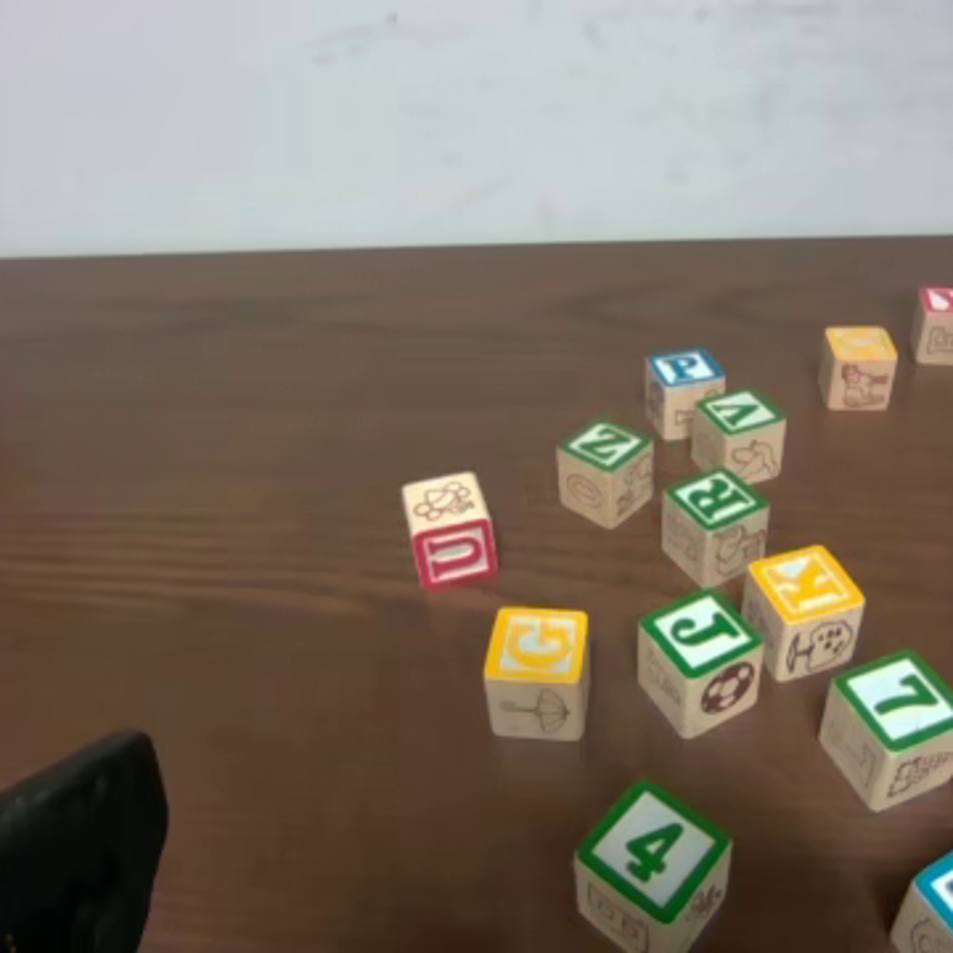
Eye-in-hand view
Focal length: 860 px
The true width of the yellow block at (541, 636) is three centimetres.
